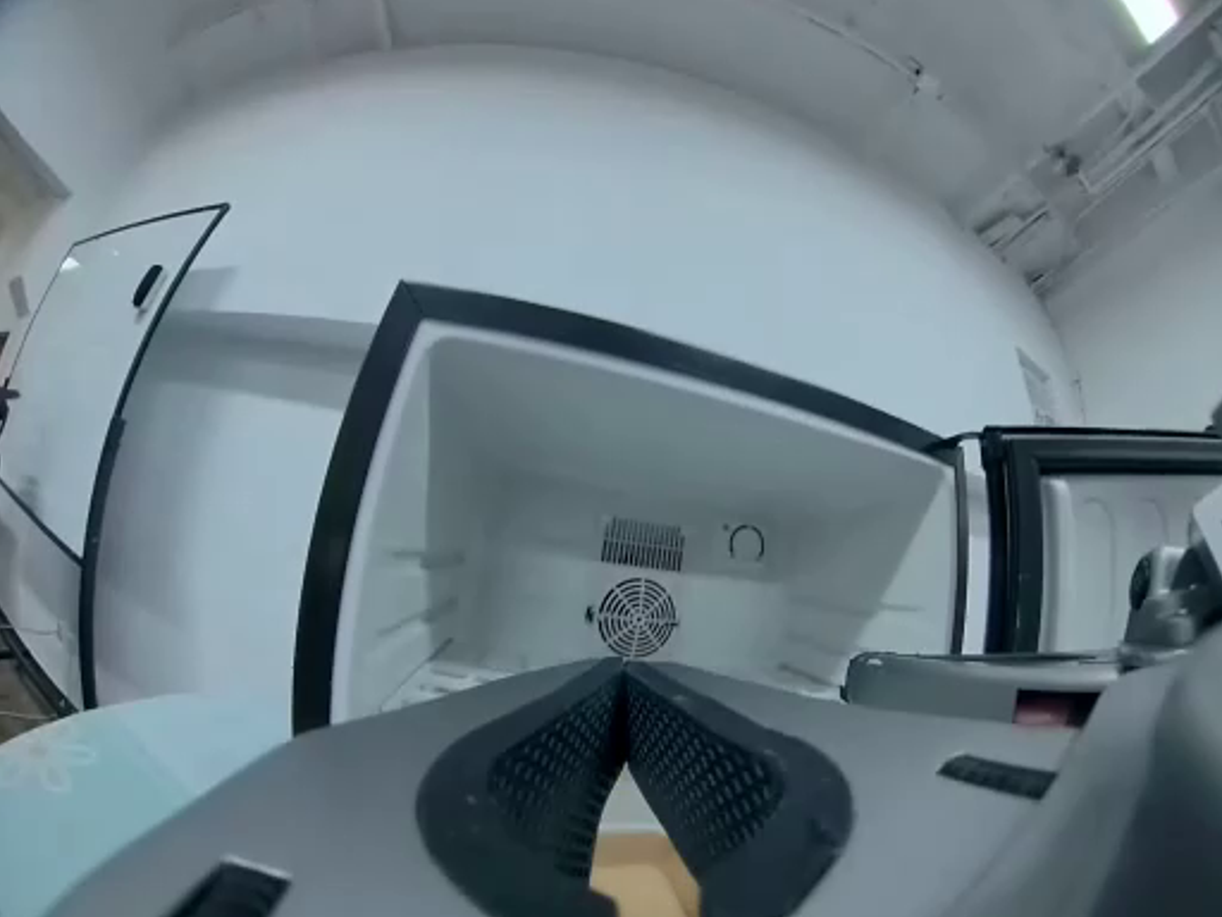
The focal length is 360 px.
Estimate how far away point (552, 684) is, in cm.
8.8
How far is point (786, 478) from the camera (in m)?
0.279
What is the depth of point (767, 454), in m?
0.241
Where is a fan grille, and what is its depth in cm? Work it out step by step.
Location: (636, 617)
Opposite edges: (608, 646), (665, 589)
Apparent size = √((665 − 608)² + (646 − 589)²) = 81 px
Actual size ≈ 8.2 cm
Depth = focal length × actual size / apparent size = 360 × 8.2 / 81 = 36.4 cm
